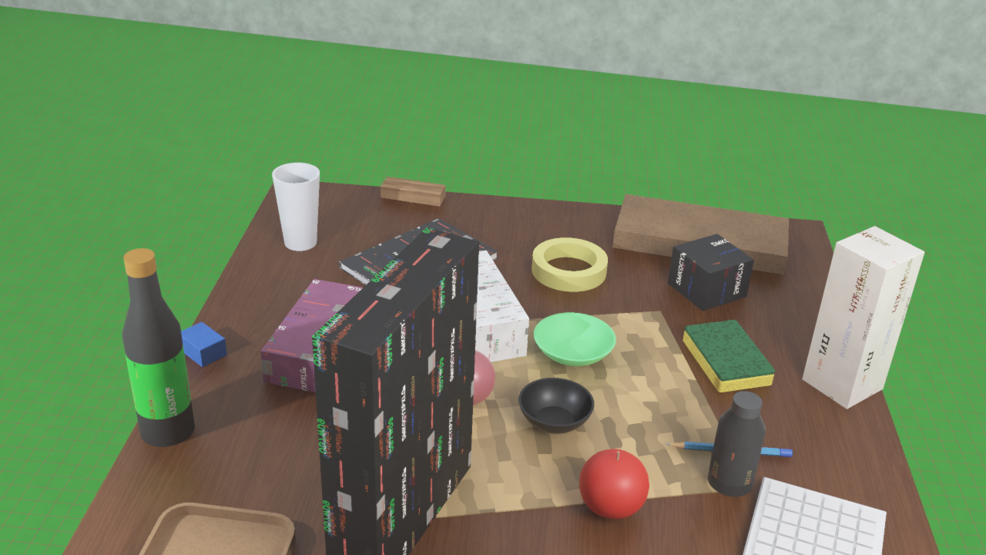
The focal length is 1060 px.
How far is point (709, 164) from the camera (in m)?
3.418
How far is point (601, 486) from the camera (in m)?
1.078
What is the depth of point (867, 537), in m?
1.085
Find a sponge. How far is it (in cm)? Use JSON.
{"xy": [728, 356], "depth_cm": 132.5}
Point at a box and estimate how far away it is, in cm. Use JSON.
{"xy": [861, 315], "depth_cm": 122.4}
